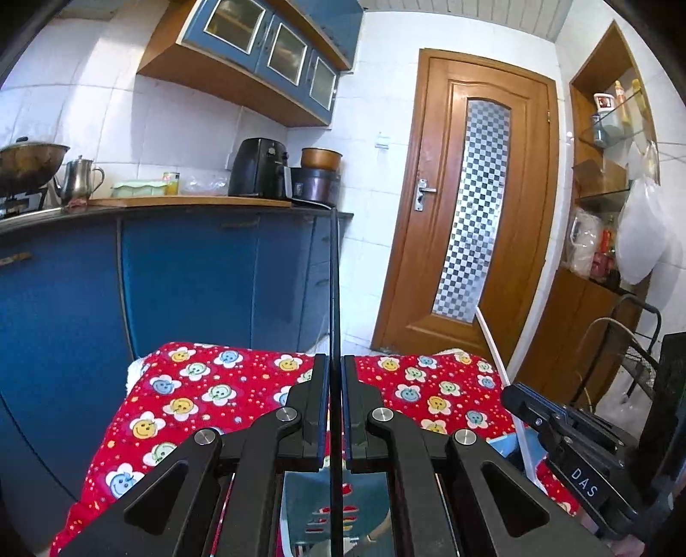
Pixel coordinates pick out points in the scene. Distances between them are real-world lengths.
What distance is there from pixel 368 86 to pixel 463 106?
573 millimetres

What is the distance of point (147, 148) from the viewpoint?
71.7 centimetres

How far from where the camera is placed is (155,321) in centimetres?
52.2

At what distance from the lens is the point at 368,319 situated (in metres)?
1.592

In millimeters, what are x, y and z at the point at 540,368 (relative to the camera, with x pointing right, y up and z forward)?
(1000, -367, 982)

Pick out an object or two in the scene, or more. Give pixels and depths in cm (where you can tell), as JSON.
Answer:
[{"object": "wire rack", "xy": [635, 343]}, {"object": "thin black utensil handle", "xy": [335, 291]}, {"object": "wooden door", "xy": [476, 214], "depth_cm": 121.8}]

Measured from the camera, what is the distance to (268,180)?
101.5cm

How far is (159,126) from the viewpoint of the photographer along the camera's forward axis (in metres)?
0.719

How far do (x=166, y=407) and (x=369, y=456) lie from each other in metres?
0.269

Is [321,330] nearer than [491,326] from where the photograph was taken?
No

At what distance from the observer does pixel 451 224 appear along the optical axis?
1.278m

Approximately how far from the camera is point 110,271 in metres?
0.383

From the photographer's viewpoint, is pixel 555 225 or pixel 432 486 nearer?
pixel 432 486

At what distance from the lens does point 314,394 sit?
0.296 ft

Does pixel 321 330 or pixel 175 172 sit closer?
pixel 175 172

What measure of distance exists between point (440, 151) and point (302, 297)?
106.1cm

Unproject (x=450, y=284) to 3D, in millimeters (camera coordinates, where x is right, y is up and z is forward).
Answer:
(622, 52, 1363)

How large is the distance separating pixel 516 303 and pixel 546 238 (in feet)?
1.332
